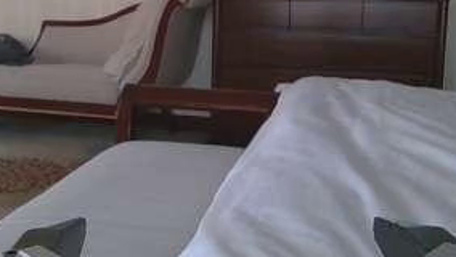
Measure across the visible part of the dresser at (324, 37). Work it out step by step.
Real size ≈ 112.4 cm
Edge pixels: (215, 36), (446, 40)
Size in the image = √((446 - 215)² + (40 - 36)²) = 231 px
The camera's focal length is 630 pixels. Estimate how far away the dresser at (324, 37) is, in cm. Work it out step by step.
Distance = focal length × real size / size in the image = 630 × 112.4 / 231 = 306.5 cm
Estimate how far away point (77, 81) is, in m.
3.249
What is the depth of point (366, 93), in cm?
148.8
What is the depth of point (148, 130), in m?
3.745
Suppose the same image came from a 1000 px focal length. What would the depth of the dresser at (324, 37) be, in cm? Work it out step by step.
Distance = focal length × real size / size in the image = 1000 × 112.4 / 231 = 486.6 cm
